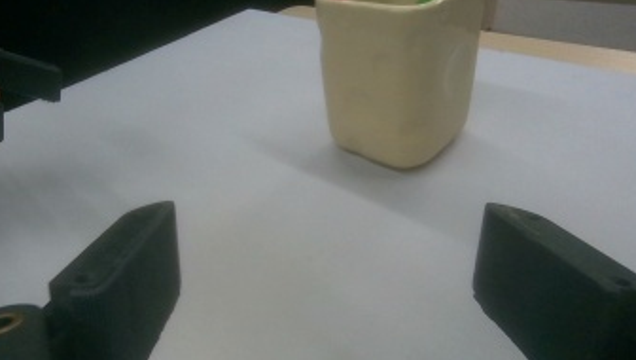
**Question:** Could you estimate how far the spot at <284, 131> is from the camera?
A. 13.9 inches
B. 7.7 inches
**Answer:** A

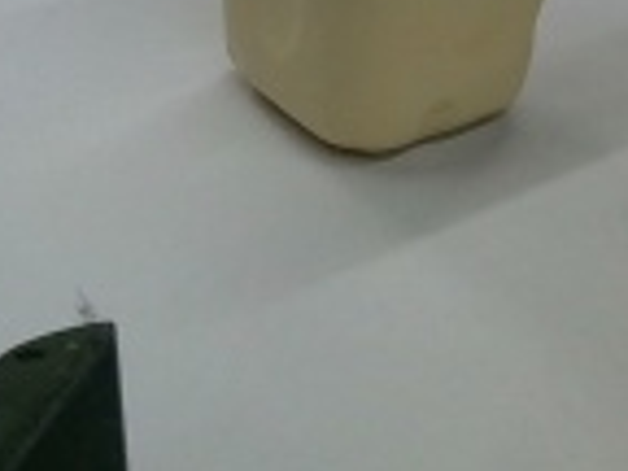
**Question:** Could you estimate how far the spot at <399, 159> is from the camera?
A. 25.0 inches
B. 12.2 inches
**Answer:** B

